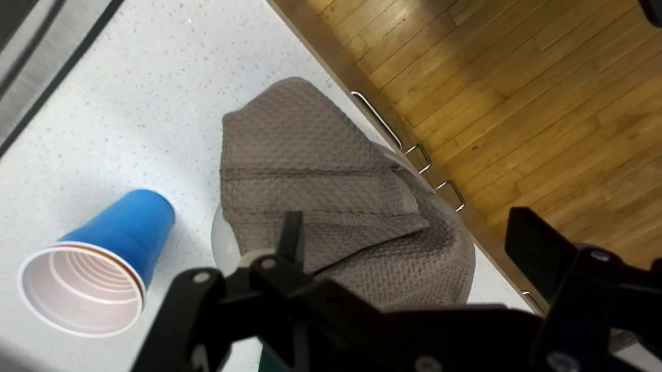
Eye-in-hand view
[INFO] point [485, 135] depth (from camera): 1.283 metres
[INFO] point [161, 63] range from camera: 0.337 metres
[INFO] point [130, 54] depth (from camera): 0.333 metres
